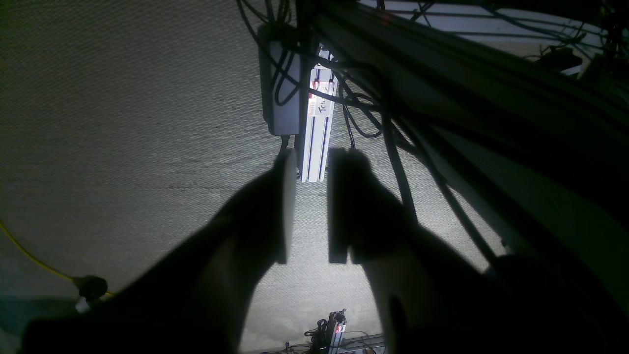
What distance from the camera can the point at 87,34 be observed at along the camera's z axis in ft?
1.621

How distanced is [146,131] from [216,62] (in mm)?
238

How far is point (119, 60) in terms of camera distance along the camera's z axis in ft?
1.736

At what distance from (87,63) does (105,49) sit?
1.93 inches

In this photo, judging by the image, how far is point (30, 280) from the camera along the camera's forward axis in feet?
2.750

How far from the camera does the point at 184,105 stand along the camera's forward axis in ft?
1.972

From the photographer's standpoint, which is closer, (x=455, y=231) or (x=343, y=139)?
(x=343, y=139)

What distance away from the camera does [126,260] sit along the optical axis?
2.802 feet

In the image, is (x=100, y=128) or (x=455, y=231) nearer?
(x=100, y=128)

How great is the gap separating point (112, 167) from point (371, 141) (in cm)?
66.9

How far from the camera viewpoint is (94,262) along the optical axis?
33.00 inches

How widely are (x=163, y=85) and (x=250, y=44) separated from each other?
0.685 feet

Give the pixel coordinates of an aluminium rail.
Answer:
(317,128)

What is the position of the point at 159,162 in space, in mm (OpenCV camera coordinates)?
(-405, -44, 671)

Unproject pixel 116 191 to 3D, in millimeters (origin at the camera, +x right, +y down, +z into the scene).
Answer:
(-537, 32, 700)

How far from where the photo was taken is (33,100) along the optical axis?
0.542 m

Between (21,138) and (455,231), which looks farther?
(455,231)

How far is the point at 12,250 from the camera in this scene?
756 millimetres
